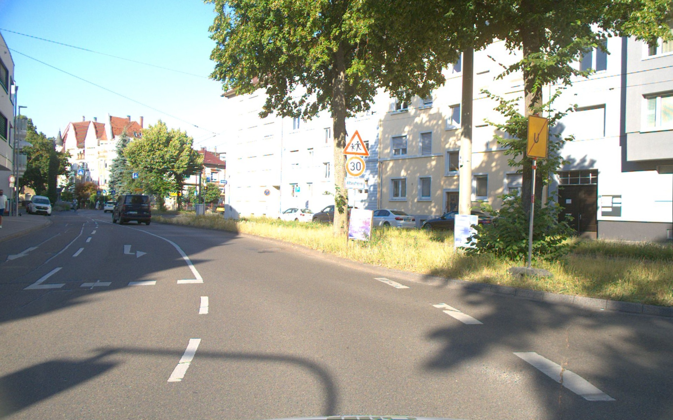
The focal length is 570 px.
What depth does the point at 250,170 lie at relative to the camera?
197 feet

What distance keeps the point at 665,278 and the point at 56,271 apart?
39.7 ft

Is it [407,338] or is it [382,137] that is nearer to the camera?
[407,338]

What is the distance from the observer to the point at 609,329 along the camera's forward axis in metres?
6.84

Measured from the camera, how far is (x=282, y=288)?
10.0 metres

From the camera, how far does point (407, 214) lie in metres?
35.5

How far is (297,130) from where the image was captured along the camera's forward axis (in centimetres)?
5259

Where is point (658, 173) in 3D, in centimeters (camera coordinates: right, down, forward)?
(1470, -149, 2632)

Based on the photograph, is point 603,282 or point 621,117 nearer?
point 603,282

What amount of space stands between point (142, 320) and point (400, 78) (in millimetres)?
13948

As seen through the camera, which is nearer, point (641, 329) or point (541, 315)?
point (641, 329)

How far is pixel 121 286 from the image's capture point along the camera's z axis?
1029cm

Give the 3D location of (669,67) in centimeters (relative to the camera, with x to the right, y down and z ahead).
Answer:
(1452, -590, 2509)

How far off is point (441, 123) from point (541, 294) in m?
29.2

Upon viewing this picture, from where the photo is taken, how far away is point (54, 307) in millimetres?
7915

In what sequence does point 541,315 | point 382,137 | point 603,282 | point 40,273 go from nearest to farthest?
point 541,315, point 603,282, point 40,273, point 382,137

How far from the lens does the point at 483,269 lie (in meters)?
11.1

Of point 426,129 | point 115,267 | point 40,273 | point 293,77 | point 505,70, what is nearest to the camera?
point 40,273

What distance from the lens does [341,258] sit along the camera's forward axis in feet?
49.2

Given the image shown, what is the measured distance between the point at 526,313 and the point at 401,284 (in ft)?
9.94

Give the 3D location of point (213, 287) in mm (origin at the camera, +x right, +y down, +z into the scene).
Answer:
(-2333, 1402, 10325)

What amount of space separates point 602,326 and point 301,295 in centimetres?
457

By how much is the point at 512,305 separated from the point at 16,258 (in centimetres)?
1341
